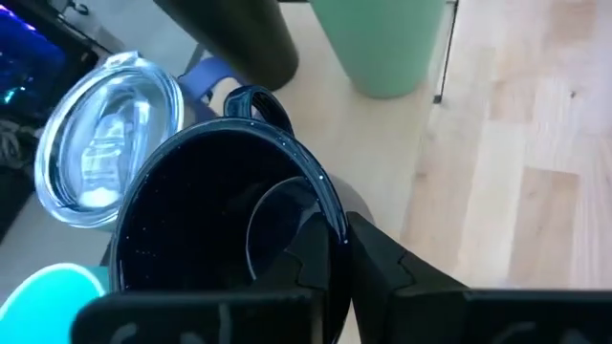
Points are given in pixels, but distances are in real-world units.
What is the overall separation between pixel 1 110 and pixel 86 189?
1944mm

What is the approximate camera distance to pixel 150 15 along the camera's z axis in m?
1.939

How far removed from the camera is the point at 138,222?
125 mm

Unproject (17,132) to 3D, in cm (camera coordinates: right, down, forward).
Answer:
(-158.3, -23.3, 166.8)

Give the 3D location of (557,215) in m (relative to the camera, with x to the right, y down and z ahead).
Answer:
(0.249, 0.040, 0.305)

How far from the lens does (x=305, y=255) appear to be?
7.2 cm

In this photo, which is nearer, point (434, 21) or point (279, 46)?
point (434, 21)

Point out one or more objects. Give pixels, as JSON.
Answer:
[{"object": "clear lid", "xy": [108, 152]}]

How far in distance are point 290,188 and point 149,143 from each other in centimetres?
7.6

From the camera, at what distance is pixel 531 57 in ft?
1.182

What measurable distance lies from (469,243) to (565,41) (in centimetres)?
26.3

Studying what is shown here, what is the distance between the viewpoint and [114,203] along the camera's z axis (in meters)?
0.156

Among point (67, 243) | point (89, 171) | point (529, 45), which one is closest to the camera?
point (89, 171)

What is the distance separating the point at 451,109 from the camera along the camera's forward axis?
0.371 meters

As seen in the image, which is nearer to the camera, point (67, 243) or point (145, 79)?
point (145, 79)

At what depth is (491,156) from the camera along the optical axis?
34.2 centimetres

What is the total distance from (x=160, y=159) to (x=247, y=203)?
0.169ft

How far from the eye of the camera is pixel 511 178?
0.328m
